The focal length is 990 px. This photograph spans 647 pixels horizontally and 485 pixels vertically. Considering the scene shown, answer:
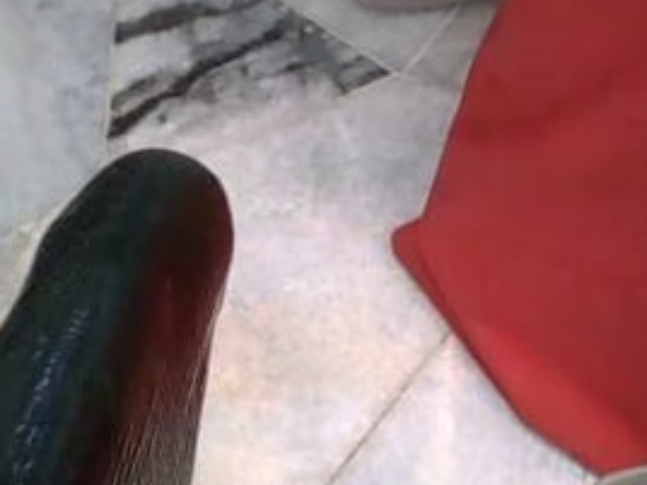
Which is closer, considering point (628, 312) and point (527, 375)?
point (628, 312)

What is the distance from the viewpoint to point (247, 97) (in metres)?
0.688

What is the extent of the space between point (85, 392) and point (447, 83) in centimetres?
61.6

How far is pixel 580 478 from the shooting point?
574mm

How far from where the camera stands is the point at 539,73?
422 millimetres

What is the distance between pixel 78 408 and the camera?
0.210 feet

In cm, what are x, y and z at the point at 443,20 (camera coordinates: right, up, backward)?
(8.3, 15.5, -67.7)

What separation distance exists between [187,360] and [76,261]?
14mm

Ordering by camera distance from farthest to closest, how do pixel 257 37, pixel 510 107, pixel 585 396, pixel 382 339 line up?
pixel 257 37, pixel 382 339, pixel 585 396, pixel 510 107

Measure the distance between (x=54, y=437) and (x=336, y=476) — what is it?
0.554 metres

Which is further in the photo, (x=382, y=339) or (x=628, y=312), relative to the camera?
(x=382, y=339)

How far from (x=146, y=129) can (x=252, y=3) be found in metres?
0.119

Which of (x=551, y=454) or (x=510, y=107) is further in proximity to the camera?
(x=551, y=454)

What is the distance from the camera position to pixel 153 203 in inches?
3.40

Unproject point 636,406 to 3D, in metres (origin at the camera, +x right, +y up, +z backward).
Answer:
(0.164, -0.086, -0.512)

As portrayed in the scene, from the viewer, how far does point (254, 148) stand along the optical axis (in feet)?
2.214

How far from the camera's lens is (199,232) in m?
0.090

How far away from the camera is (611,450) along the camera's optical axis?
0.548 meters

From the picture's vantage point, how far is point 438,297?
0.603 meters

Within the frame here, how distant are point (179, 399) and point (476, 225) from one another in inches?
18.01

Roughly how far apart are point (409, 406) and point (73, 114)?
315 millimetres

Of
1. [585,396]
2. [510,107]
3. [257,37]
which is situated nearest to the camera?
[510,107]

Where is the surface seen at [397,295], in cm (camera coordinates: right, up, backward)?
(4.7, -3.3, -62.6)
